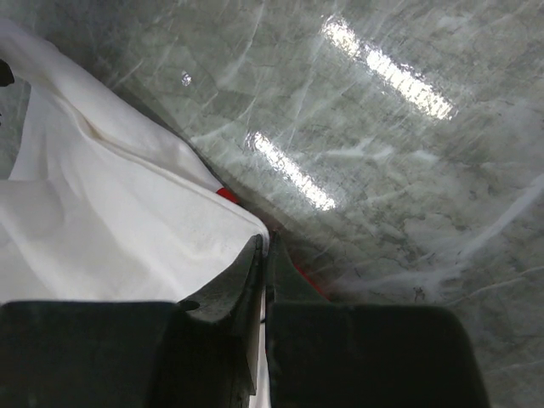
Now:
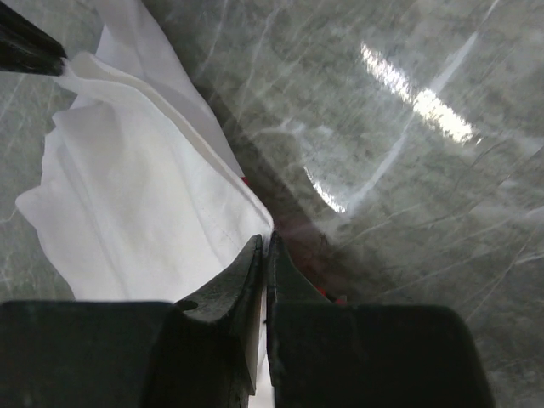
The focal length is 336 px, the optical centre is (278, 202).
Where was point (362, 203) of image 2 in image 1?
[479, 252]
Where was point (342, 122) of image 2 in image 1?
[452, 148]
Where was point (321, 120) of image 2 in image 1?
[419, 142]
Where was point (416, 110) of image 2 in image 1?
out of view
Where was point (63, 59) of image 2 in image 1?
moved
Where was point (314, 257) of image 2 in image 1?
hidden
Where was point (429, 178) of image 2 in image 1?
out of view
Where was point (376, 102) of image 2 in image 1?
[508, 121]
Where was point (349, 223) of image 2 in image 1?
[459, 276]
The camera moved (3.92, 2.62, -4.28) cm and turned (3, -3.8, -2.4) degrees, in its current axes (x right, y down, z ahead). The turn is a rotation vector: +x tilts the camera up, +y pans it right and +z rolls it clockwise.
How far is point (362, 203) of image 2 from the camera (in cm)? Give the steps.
In image 1: (479, 252)
Lens distortion: small
Without the rotation = (479, 252) rotated by (-3, 3.8, 2.4) degrees = (510, 282)
Disparity in x = 510 - 362 = 148 px
Pixels from centre = 510 - 278 = 232 px
Depth = (focal length * move right - pixels from centre * move ahead) / disparity = (336 * 3.92 - 232 * (-4.28)) / 148 = (1317.12 - (-992.96)) / 148 = 2310.08 / 148 = 15.6 cm
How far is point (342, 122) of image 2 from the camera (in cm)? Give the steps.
In image 1: (452, 148)
Lens distortion: small
Without the rotation = (452, 148) rotated by (-3, 3.8, 2.4) degrees = (482, 172)
Disparity in x = 482 - 342 = 140 px
Pixels from centre = 482 - 278 = 204 px
Depth = (focal length * move right - pixels from centre * move ahead) / disparity = (336 * 3.92 - 204 * (-4.28)) / 140 = (1317.12 - (-873.12)) / 140 = 2190.24 / 140 = 15.6 cm
